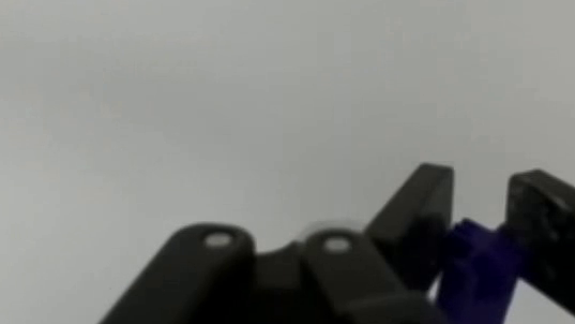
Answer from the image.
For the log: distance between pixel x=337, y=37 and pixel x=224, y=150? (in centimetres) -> 6.7 cm
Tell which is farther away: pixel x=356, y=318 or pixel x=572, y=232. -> pixel x=572, y=232
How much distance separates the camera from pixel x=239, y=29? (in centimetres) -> 30.3 cm
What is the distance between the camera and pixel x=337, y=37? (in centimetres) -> 29.9 cm
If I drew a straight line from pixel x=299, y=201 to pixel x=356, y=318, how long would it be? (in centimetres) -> 22.2 cm
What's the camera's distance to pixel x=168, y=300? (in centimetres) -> 11.1 cm
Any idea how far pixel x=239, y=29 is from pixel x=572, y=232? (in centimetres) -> 19.4 cm
